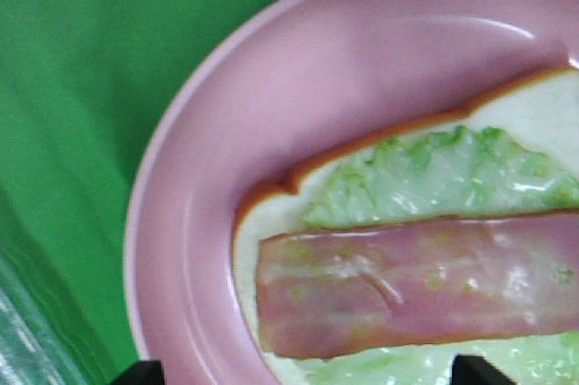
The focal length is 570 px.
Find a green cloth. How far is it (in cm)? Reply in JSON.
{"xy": [58, 83], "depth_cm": 20.8}
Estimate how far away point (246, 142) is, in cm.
20.3
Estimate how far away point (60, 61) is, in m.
0.206
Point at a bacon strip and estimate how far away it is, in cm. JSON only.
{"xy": [445, 279], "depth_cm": 19.1}
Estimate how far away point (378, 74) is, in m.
0.196
